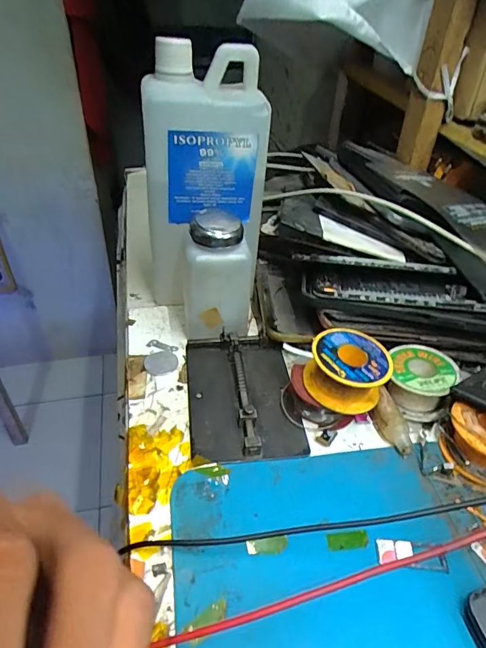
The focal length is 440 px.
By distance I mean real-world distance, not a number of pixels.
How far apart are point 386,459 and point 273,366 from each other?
4.33 inches

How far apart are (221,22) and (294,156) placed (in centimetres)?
18.5

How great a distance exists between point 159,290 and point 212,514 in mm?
220

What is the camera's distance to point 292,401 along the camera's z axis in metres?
0.326

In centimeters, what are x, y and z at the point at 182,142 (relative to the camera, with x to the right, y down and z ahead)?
(-4.5, -13.5, 32.9)

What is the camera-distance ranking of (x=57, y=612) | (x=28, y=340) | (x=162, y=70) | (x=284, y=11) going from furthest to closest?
(x=28, y=340)
(x=284, y=11)
(x=162, y=70)
(x=57, y=612)

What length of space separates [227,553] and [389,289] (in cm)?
22.7

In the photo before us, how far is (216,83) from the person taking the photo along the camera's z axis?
33.1cm

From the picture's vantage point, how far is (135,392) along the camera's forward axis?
33.5 cm

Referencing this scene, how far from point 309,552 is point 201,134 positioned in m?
0.287

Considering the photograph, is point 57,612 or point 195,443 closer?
point 57,612

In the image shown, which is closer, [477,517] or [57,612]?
[57,612]

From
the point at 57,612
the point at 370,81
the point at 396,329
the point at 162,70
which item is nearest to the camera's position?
the point at 57,612

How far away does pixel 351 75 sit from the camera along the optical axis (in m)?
0.596

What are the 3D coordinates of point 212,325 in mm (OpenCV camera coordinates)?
(-26, 1, 372)

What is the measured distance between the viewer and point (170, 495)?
26.9 cm

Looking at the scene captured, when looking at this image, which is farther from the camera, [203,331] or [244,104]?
[203,331]

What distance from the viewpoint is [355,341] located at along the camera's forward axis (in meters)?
0.311

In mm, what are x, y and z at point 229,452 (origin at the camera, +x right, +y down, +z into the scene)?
(-9, 85, 294)

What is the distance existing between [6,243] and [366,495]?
5.233ft

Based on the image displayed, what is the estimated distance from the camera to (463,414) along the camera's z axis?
11.54 inches

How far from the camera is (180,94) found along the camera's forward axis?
0.325 m

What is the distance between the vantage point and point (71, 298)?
1571mm
